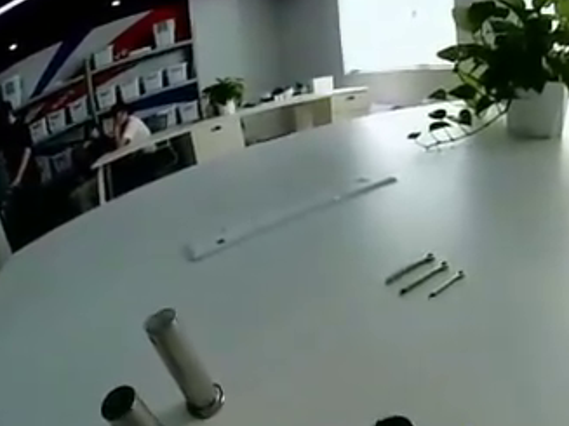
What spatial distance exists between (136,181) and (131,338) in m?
4.04

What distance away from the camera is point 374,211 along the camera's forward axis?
0.41 meters

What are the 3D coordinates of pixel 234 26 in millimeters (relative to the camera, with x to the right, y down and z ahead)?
(-967, -2870, 5220)

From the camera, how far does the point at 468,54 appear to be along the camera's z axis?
0.62m

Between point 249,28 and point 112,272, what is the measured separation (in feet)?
18.74

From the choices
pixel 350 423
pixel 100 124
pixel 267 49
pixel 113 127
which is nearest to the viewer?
pixel 350 423

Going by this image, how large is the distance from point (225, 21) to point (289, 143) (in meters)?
5.15

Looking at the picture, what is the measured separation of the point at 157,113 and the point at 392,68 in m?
3.21

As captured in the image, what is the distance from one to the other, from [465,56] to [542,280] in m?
0.57

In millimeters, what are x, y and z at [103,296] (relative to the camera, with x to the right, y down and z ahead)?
(-217, 83, 386)

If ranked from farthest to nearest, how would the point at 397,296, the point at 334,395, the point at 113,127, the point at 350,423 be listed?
the point at 113,127 > the point at 397,296 > the point at 334,395 > the point at 350,423

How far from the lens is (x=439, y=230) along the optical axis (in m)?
0.34

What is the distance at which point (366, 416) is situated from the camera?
16.6 cm

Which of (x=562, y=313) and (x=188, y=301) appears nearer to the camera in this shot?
(x=562, y=313)

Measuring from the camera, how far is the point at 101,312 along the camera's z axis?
1.151 feet

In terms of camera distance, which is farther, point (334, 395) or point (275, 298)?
point (275, 298)

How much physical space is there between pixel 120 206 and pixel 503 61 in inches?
33.77

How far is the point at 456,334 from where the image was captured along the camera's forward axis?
0.20 metres

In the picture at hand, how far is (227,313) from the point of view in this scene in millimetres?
290

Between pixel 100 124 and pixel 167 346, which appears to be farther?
pixel 100 124

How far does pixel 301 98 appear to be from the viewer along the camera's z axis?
11.294 feet

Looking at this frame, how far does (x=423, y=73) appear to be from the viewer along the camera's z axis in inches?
124.84

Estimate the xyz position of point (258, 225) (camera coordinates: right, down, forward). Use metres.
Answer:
(-0.032, 0.014, 0.451)
